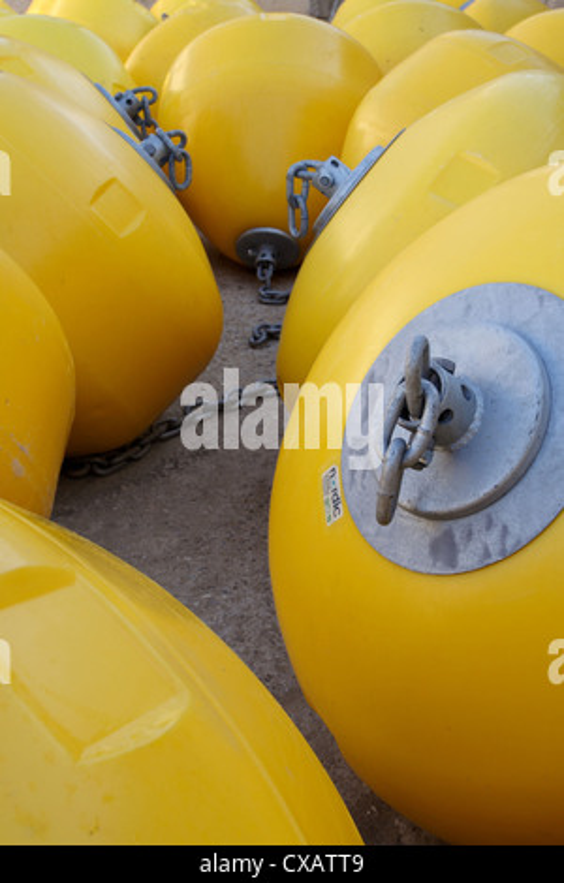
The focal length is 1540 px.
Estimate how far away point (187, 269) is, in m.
5.04
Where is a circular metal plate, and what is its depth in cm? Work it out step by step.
Pixel: (350, 185)
Edge pixels: (314, 233), (403, 130)
Apparent size = √((403 − 314)² + (233 − 130)²) = 136 px
Actual size ≈ 43.1 cm
Distance = focal length × actual size / apparent size = 1540 × 43.1 / 136 = 488.0 cm
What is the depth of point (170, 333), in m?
5.01
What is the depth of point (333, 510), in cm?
369.1
